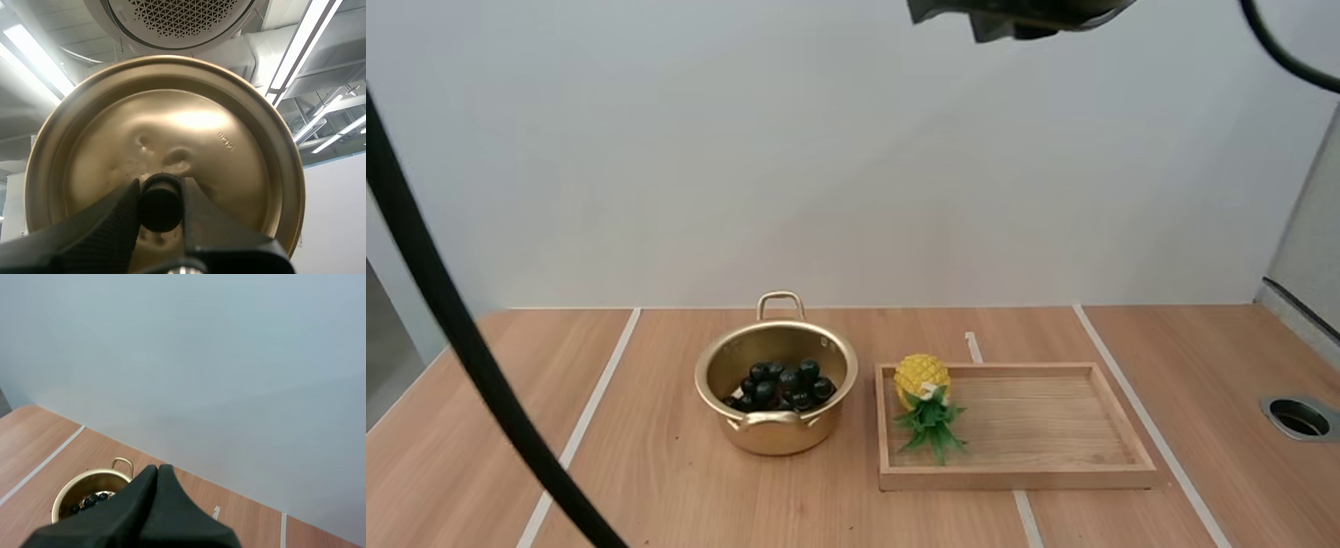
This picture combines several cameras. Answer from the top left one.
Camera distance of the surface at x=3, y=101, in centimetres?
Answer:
about 253.7 centimetres
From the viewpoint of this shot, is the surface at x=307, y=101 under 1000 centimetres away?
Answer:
yes
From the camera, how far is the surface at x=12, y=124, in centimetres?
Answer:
about 288.7 centimetres
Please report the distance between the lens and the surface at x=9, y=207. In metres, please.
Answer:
about 3.479 metres
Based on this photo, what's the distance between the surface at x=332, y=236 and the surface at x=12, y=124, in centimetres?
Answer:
about 356.7 centimetres
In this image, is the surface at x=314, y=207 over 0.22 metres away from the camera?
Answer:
yes
